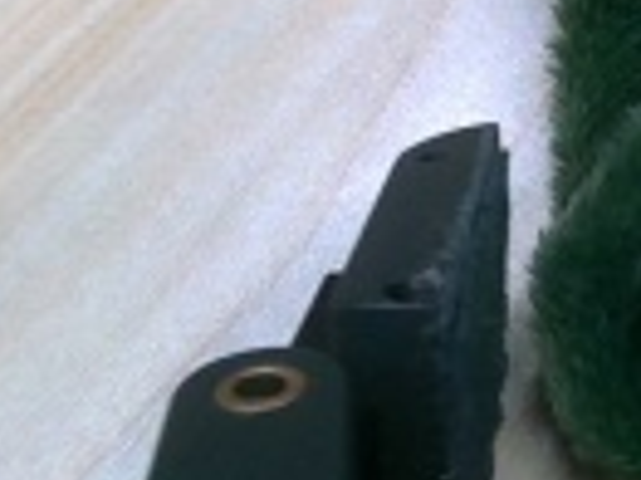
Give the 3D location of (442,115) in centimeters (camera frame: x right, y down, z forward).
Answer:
(1.5, -1.5, 13.2)

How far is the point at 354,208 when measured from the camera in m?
0.129

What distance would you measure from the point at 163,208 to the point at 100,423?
0.083 feet

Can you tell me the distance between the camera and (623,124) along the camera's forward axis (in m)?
0.104

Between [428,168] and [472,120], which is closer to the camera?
[428,168]

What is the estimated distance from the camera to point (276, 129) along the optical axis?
0.135m

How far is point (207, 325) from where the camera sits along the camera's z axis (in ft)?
0.415

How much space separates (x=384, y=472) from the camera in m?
0.076

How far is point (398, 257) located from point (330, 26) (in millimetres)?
69

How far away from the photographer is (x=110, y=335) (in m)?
0.128

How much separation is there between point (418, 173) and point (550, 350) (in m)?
0.026

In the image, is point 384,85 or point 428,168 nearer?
point 428,168

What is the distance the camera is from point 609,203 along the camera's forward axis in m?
0.102

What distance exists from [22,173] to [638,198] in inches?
2.95

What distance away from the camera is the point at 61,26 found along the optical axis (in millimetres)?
146

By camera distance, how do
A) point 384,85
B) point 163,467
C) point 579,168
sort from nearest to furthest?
1. point 163,467
2. point 579,168
3. point 384,85

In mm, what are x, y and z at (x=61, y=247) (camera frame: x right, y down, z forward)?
(-28, 0, 133)

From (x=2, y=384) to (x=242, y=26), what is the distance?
51 mm

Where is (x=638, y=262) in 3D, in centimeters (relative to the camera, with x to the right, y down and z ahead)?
(3.1, 0.2, 10.1)

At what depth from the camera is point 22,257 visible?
5.26 inches

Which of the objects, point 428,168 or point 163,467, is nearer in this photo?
point 163,467

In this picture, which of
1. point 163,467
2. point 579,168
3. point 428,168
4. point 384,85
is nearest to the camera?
point 163,467
